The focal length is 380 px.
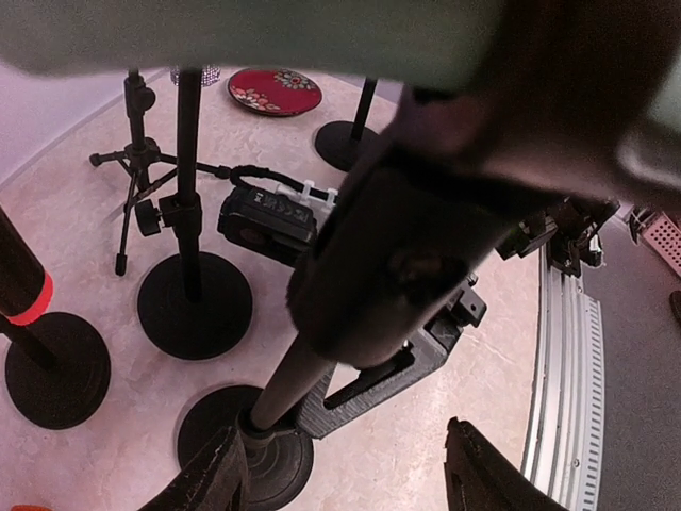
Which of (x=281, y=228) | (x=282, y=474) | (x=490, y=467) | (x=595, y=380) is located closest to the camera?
(x=490, y=467)

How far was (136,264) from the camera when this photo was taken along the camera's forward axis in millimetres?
350

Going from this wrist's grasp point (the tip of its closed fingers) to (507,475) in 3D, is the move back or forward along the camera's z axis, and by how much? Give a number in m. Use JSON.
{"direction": "back", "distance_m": 0.031}

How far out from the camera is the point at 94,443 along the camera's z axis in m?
0.240

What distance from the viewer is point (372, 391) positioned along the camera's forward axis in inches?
6.63

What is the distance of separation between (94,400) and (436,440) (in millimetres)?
314

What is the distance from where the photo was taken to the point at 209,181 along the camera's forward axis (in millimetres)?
443

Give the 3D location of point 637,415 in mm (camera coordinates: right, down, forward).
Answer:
(433, 233, 395)

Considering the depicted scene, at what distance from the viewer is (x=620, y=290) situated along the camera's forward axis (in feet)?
1.803

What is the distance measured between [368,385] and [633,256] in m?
0.771

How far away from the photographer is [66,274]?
0.317 m

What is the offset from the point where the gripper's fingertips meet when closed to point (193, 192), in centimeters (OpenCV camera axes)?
(-9.6, -9.1, 13.0)

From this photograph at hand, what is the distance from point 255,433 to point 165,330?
18.8 centimetres

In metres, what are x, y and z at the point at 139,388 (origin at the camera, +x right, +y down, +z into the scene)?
(-0.176, 0.115, 0.282)

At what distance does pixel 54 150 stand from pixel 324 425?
51.0 cm

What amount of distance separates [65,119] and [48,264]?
10.24 inches

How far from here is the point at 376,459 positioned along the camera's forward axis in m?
0.302

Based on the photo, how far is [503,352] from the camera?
408 millimetres

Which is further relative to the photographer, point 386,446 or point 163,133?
point 163,133

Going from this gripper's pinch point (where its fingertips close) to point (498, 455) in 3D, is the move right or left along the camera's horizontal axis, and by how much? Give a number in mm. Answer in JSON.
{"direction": "right", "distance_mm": 34}

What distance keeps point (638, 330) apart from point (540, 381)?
0.973ft

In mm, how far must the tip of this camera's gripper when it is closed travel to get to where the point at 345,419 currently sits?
73

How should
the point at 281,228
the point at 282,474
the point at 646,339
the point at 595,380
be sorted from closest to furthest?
the point at 281,228
the point at 282,474
the point at 595,380
the point at 646,339

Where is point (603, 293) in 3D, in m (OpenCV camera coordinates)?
(0.444, 0.063, 0.529)

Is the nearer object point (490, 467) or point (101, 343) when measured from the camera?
point (490, 467)

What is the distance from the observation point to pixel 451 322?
0.185 metres
